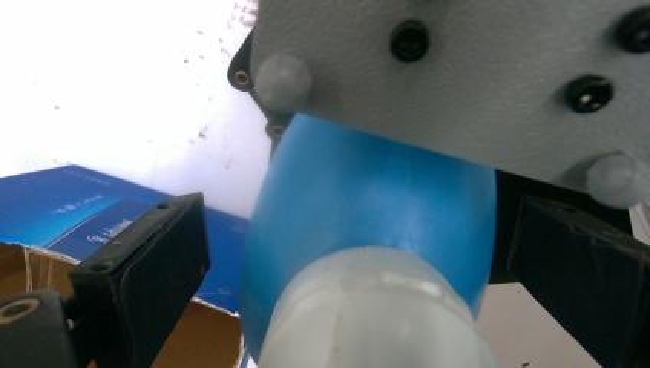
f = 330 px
is there a blue box here
Return JSON. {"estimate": true}
How far would I have to move to get from the blue bottle @ column 368, row 200 to the spot at column 51, row 100 in a straight line (centimetres)? Return JSON. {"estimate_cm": 41.6}
Looking at this photo, what's the depth of the spot at column 80, row 298 (centimetres)? Return JSON. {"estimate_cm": 6.0}
